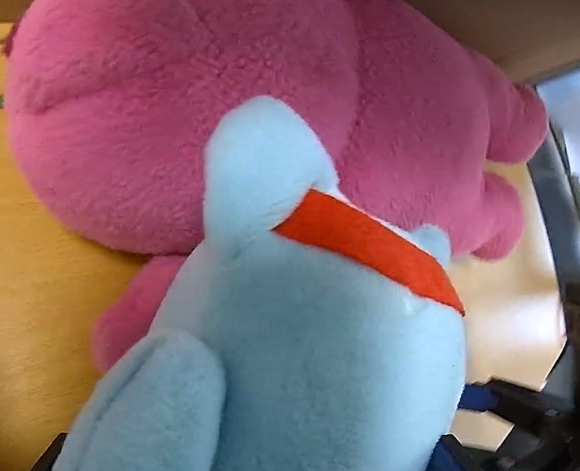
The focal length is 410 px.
The surface at x=419, y=380 sits 10 cm from the camera.
Depth comparison of the blue plush seen at x=255, y=391 and the surface at x=90, y=377: the farther is the surface at x=90, y=377.
Looking through the camera, the surface at x=237, y=333 is about 10 cm away.
The surface at x=451, y=24 sits 26 cm from the camera.
